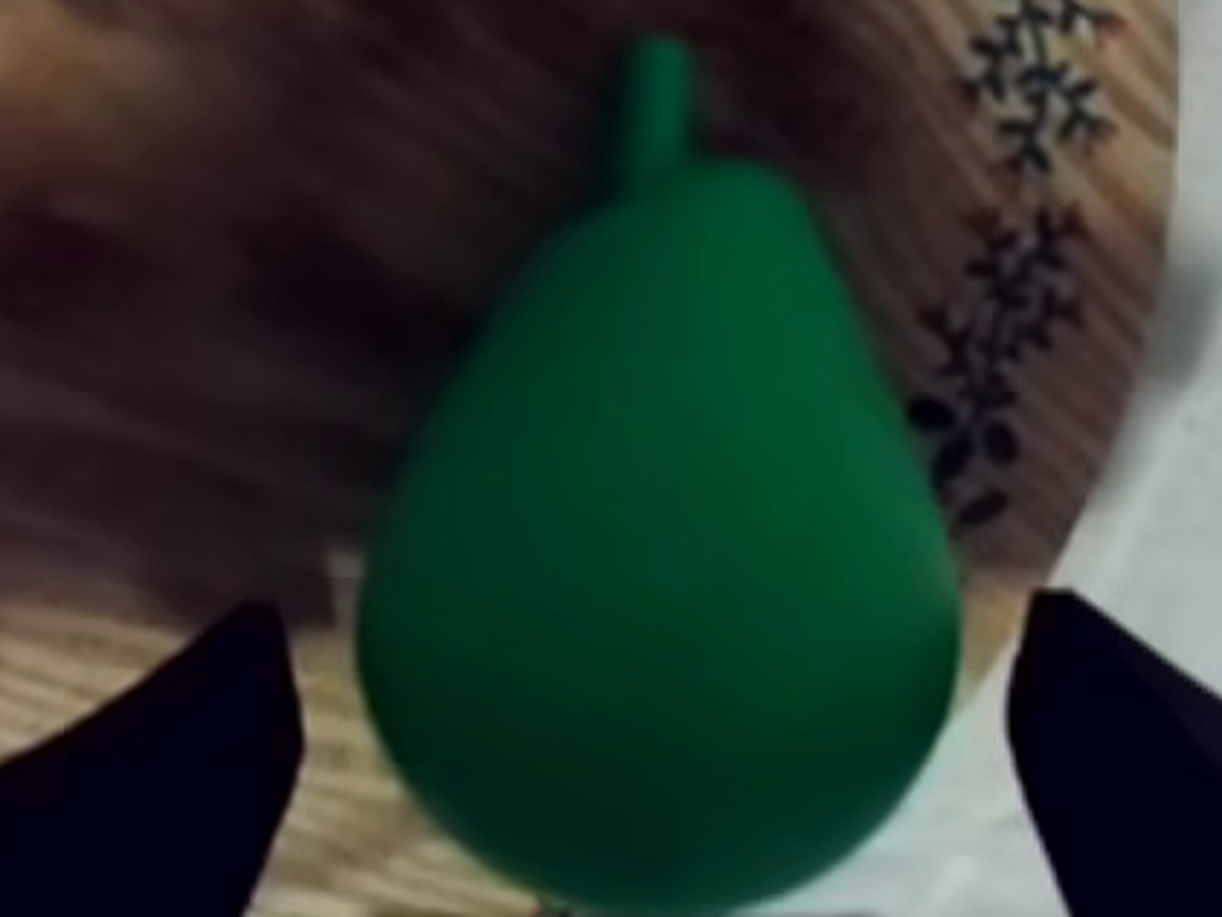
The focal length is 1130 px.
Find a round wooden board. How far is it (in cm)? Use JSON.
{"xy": [143, 85], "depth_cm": 11.1}
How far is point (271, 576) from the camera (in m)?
0.14
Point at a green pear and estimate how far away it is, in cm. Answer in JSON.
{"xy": [657, 616], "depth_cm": 9.6}
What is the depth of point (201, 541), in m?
0.14
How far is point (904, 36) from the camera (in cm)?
12.2
